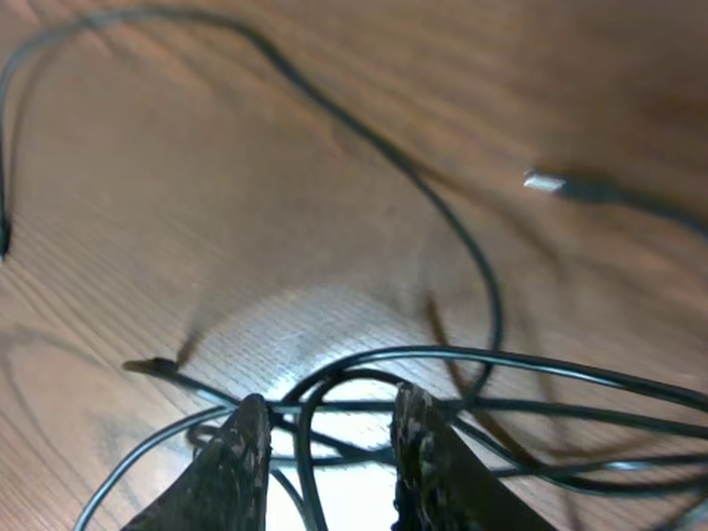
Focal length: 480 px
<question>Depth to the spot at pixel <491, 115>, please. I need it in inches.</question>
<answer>It's about 9.3 in away.</answer>
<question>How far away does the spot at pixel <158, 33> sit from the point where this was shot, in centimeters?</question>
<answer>It's 29.2 cm away.</answer>
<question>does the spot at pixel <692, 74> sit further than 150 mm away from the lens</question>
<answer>yes</answer>
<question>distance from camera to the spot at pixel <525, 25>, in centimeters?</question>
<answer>About 23.3 cm from the camera.</answer>
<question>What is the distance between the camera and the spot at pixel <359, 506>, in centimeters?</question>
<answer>The depth is 24.6 cm.</answer>
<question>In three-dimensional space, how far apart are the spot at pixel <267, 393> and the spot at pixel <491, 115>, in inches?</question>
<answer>I get 7.3 in.</answer>
